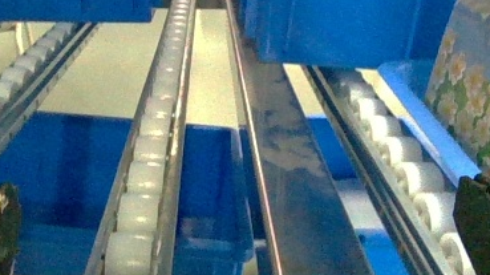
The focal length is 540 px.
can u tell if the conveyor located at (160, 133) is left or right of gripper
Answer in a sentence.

To reach the conveyor located at (160, 133), the hand has to go left.

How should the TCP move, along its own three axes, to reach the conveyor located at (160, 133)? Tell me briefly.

Shift 3.3 cm left, 16.9 cm down and 24.8 cm forward.

